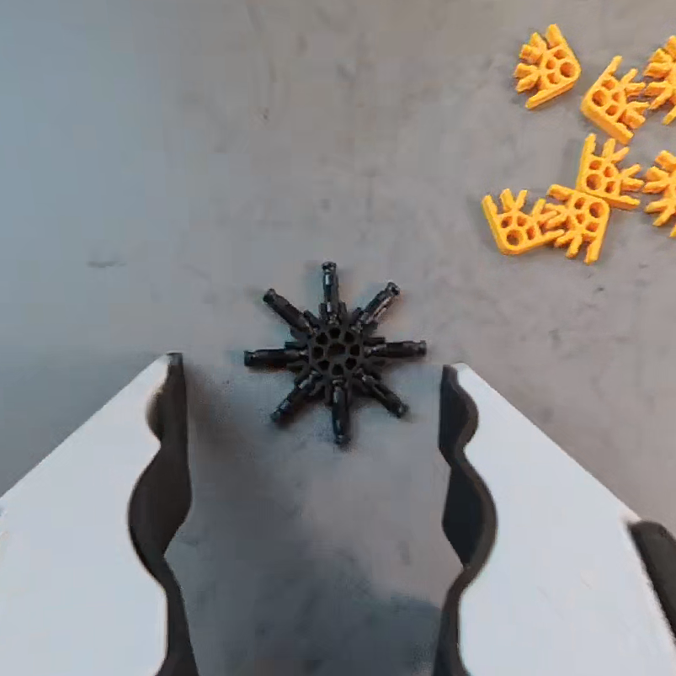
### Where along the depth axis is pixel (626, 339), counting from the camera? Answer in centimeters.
Close to 16.2 cm.

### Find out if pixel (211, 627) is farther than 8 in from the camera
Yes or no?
no

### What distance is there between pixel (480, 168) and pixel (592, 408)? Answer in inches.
Somewhere around 2.5 in.

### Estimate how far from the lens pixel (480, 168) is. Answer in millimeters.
Approximately 170 mm.

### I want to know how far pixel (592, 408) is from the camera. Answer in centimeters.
Looks like 15.8 cm.

